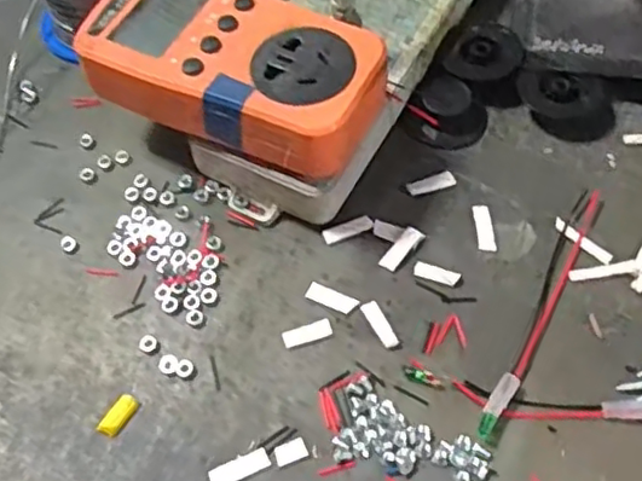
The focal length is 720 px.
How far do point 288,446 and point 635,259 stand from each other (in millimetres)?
168

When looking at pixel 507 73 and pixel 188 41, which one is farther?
pixel 507 73

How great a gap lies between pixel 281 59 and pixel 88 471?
18.3 centimetres

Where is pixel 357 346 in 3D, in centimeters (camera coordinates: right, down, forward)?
(1.5, 4.4, 30.1)

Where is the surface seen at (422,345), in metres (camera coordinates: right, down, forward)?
(0.042, 0.043, 0.300)

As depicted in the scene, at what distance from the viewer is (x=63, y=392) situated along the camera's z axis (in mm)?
296

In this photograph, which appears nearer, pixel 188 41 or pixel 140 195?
pixel 188 41

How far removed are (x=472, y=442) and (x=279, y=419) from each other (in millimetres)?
74

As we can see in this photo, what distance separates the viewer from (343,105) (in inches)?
11.23

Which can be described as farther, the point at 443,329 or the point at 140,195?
the point at 140,195

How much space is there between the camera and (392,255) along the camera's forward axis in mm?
321

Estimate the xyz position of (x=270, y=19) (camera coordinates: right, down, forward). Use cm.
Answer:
(-2.2, -9.5, 31.3)

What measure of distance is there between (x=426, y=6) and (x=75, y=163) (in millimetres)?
193

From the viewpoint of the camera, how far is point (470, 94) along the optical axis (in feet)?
1.17

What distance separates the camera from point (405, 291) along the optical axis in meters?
0.32

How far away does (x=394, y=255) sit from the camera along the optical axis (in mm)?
321

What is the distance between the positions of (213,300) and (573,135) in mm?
189

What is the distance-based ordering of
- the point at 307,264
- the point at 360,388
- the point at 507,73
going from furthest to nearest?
1. the point at 507,73
2. the point at 307,264
3. the point at 360,388

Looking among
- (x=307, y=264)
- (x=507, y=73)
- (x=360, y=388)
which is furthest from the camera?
(x=507, y=73)

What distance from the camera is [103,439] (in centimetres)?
28.5

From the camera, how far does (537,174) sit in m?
0.35

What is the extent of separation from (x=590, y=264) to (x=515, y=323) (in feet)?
0.15

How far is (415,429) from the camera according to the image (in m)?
0.28
